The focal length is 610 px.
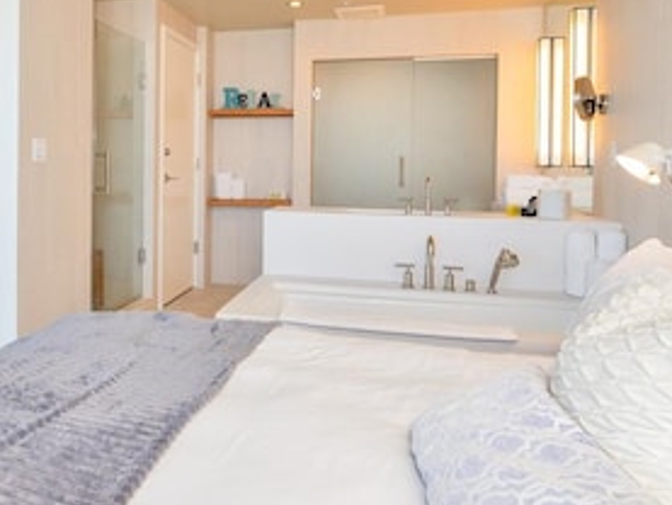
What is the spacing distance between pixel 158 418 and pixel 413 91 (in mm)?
4283

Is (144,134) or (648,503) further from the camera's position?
(144,134)

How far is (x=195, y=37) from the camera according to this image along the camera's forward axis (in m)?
4.91

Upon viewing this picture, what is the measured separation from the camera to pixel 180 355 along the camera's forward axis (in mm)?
1602

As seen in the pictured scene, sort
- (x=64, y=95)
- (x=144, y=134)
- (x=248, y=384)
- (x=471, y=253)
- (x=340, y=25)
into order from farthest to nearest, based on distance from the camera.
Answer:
(x=340, y=25) → (x=144, y=134) → (x=471, y=253) → (x=64, y=95) → (x=248, y=384)

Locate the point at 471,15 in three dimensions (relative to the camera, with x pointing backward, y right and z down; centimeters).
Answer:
(-491, 100, -185)

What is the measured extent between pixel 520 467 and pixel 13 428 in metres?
0.83

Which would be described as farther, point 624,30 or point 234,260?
point 234,260

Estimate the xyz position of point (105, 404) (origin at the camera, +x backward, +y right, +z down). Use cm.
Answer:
(-124, -48, 31)

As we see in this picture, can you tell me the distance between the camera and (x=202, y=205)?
5240 mm

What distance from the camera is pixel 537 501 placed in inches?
34.8

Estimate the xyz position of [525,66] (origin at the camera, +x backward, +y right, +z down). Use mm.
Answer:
(-4937, 1357, -1429)

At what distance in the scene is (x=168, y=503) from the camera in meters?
0.96

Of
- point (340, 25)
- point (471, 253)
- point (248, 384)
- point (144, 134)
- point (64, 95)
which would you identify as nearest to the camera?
point (248, 384)

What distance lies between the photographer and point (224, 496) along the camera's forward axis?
97 centimetres

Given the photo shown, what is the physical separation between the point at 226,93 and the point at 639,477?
476cm

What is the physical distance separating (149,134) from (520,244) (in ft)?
8.22

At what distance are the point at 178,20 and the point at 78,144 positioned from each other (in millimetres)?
1879

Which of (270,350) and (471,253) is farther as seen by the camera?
(471,253)

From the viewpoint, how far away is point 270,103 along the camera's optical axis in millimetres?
5344

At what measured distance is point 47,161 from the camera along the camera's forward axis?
2791mm

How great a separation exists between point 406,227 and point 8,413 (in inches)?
101

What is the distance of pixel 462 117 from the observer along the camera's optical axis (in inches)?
200
